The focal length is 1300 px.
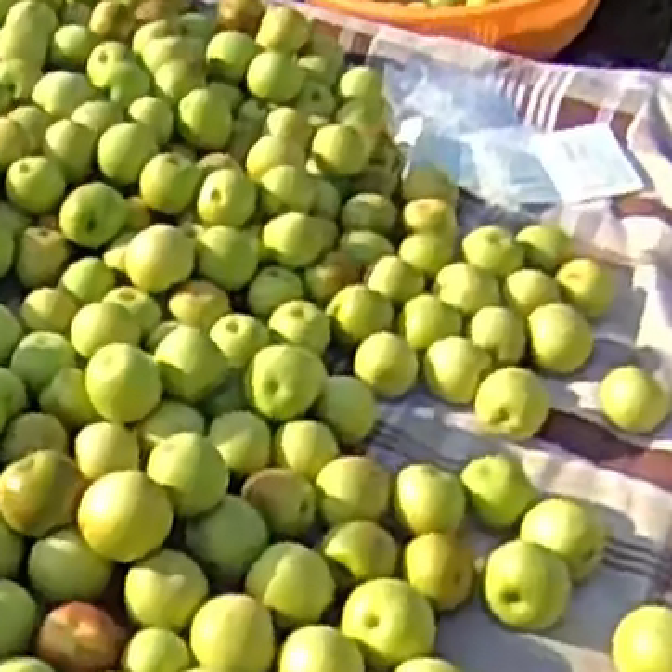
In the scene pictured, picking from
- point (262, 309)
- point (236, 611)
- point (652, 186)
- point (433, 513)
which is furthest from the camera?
point (652, 186)

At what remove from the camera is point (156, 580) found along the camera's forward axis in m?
0.506

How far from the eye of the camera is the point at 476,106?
0.836 metres

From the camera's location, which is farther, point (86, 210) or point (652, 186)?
point (652, 186)

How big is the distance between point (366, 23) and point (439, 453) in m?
0.372

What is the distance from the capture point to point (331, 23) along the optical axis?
34.41 inches

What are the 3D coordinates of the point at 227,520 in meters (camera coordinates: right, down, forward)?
(-0.044, 0.075, 0.531)

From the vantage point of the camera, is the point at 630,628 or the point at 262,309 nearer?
the point at 630,628

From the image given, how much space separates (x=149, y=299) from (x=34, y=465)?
0.485 feet

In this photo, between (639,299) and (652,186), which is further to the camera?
(652,186)

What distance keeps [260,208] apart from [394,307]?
0.302ft

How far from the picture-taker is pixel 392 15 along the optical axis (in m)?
0.885

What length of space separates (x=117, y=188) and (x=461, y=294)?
0.195 metres

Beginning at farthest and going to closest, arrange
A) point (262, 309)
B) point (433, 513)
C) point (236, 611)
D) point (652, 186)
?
point (652, 186) > point (262, 309) > point (433, 513) > point (236, 611)

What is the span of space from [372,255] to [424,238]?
2.9cm

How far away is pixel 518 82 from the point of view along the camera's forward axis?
0.849m

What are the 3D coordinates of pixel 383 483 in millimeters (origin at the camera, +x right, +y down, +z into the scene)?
(20, 64, 579)

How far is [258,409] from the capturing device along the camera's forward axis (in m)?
0.590

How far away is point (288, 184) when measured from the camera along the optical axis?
695 mm

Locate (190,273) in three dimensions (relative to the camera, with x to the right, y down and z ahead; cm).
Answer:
(-7.5, -3.2, 66.2)

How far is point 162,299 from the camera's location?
650 millimetres

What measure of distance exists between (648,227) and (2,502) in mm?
418

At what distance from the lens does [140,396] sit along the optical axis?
1.863 ft
